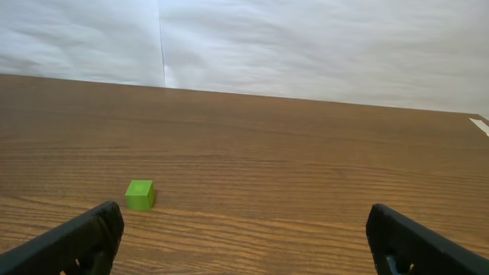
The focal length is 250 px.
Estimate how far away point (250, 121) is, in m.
0.522
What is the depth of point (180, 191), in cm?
34.1
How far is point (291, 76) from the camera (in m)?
0.608
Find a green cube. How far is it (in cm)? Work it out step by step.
Pixel: (140, 194)
Endpoints: (125, 195), (155, 195)
Apparent size = 155 - 125 = 30 px
Actual size ≈ 3.5 cm
Distance from the camera = focal length × actual size / apparent size = 250 × 3.5 / 30 = 29.2 cm
